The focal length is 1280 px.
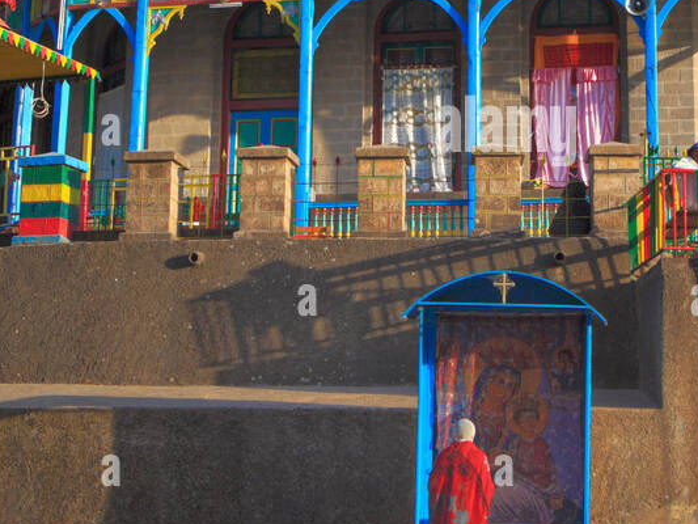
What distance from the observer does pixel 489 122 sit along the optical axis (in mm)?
18541

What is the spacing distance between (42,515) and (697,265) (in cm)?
592

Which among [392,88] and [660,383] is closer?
[660,383]

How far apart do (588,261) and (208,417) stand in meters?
4.58

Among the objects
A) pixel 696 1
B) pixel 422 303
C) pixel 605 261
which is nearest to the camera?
pixel 422 303

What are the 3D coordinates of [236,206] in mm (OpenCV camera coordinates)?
(-1395, -707, 16341)

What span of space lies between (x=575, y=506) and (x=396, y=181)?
5378 mm

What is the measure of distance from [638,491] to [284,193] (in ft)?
18.0

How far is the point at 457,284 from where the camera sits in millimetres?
9495

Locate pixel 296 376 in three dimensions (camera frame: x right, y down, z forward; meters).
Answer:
(-0.52, 1.17, 13.32)

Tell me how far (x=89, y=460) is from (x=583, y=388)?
4176mm

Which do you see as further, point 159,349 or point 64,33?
point 64,33

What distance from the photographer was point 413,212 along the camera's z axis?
16.9 meters

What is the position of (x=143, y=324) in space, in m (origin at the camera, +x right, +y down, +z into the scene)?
(-2.12, 0.64, 13.81)

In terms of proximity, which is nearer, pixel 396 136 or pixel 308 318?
pixel 308 318

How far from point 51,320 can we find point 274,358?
2.48 m

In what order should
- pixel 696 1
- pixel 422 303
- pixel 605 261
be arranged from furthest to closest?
pixel 696 1, pixel 605 261, pixel 422 303

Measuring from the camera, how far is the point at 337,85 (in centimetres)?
1938

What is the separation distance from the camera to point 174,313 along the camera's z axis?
1376 cm

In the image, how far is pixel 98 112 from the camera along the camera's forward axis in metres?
21.0

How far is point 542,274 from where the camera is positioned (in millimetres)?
13455

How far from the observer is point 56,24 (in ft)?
62.7

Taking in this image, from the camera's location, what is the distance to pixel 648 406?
10966mm
